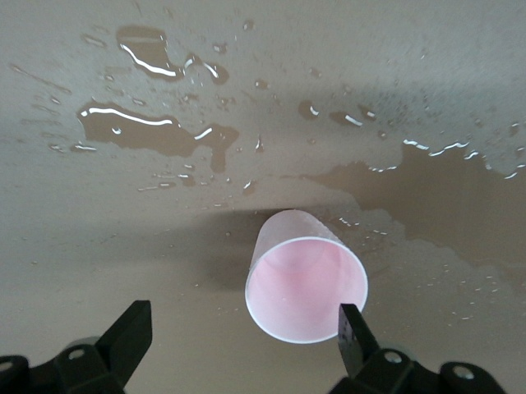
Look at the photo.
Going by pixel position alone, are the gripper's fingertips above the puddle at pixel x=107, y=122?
no
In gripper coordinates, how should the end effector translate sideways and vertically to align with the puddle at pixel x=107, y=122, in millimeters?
left by 111; up by 115
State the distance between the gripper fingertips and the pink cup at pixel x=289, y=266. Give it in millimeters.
122
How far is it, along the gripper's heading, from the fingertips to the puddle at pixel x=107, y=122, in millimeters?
89
